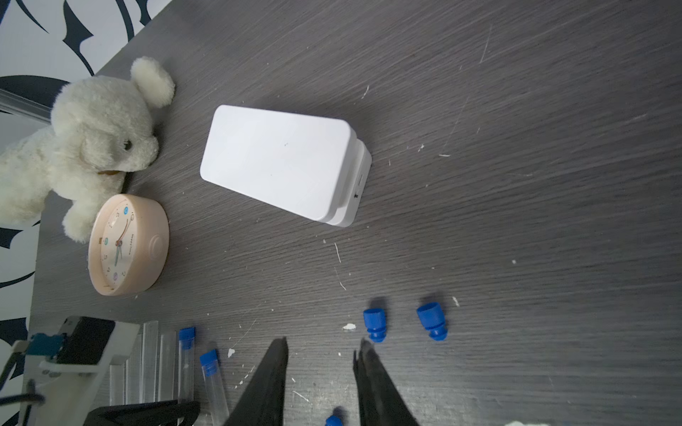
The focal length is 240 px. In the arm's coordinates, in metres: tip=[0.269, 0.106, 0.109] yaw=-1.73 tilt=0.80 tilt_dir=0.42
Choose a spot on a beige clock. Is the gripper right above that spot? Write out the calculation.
Beige clock: at (129, 237)
Going straight down, the gripper lands at: (395, 308)
Error right in the picture ≈ -0.313 m
Error up in the picture ≈ 0.057 m
Picture right, in the arm's axes = (cos(yaw), sin(yaw)) = (cos(-1.73), sin(-1.73)) = (-0.159, -0.987)
Picture up, in the arm's axes = (-sin(yaw), cos(yaw)) = (0.987, -0.159)
Move = error right · picture right + error up · picture up = -0.313 · (-0.159, -0.987) + 0.057 · (0.987, -0.159) = (0.106, 0.300) m
Target = tip + move = (0.269, 0.106) + (0.106, 0.300) = (0.375, 0.406) m
Length of the move = √(0.106² + 0.300²) = 0.318 m
Lined up (within 0.02 m)? 0.318 ≥ 0.02, so no
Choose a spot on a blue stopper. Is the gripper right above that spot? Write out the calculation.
Blue stopper: at (432, 317)
Going straight down, the gripper lands at: (395, 308)
Error right in the picture ≈ 0.027 m
Error up in the picture ≈ -0.001 m
Picture right, in the arm's axes = (cos(yaw), sin(yaw)) = (cos(-1.73), sin(-1.73)) = (-0.159, -0.987)
Picture up, in the arm's axes = (-sin(yaw), cos(yaw)) = (0.987, -0.159)
Move = error right · picture right + error up · picture up = 0.027 · (-0.159, -0.987) + (-0.001) · (0.987, -0.159) = (-0.005, -0.026) m
Target = tip + move = (0.269, 0.106) + (-0.005, -0.026) = (0.264, 0.080) m
Length of the move = √((-0.005)² + (-0.026)²) = 0.026 m
Lined up (within 0.02 m)? 0.026 ≥ 0.02, so no
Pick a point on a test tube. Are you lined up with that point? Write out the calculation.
Test tube: at (209, 358)
Going straight down, the gripper lands at: (395, 308)
Error right in the picture ≈ -0.190 m
Error up in the picture ≈ -0.062 m
Picture right, in the arm's axes = (cos(yaw), sin(yaw)) = (cos(-1.73), sin(-1.73)) = (-0.159, -0.987)
Picture up, in the arm's axes = (-sin(yaw), cos(yaw)) = (0.987, -0.159)
Move = error right · picture right + error up · picture up = -0.190 · (-0.159, -0.987) + (-0.062) · (0.987, -0.159) = (-0.031, 0.197) m
Target = tip + move = (0.269, 0.106) + (-0.031, 0.197) = (0.238, 0.303) m
Length of the move = √((-0.031)² + 0.197²) = 0.199 m
Lined up (within 0.02 m)? 0.199 ≥ 0.02, so no
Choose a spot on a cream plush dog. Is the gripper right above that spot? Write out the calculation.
Cream plush dog: at (98, 141)
Going straight down, the gripper lands at: (395, 308)
Error right in the picture ≈ -0.315 m
Error up in the picture ≈ 0.159 m
Picture right, in the arm's axes = (cos(yaw), sin(yaw)) = (cos(-1.73), sin(-1.73)) = (-0.159, -0.987)
Picture up, in the arm's axes = (-sin(yaw), cos(yaw)) = (0.987, -0.159)
Move = error right · picture right + error up · picture up = -0.315 · (-0.159, -0.987) + 0.159 · (0.987, -0.159) = (0.207, 0.286) m
Target = tip + move = (0.269, 0.106) + (0.207, 0.286) = (0.476, 0.392) m
Length of the move = √(0.207² + 0.286²) = 0.353 m
Lined up (within 0.02 m)? 0.353 ≥ 0.02, so no
